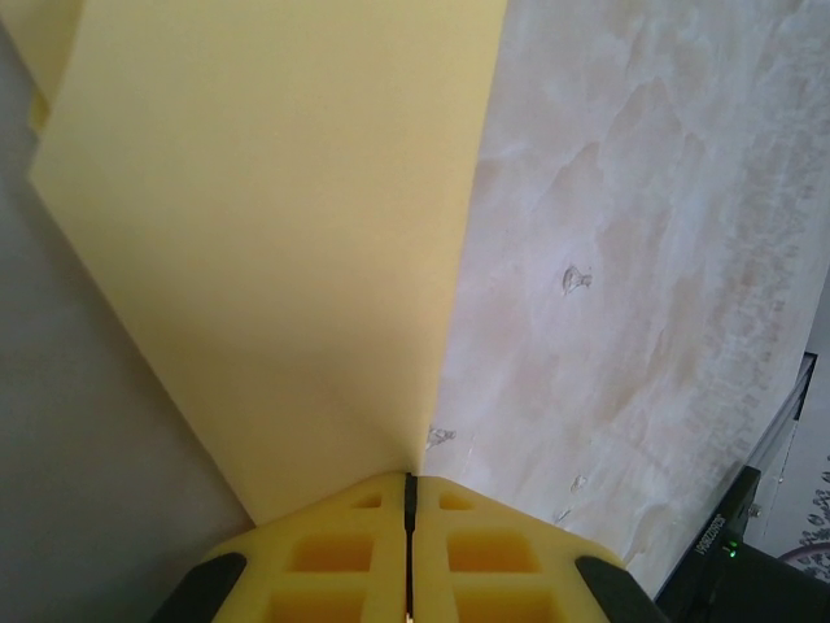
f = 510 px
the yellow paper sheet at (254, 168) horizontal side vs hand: left
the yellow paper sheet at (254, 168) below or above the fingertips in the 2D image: above
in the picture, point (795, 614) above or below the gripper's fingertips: below
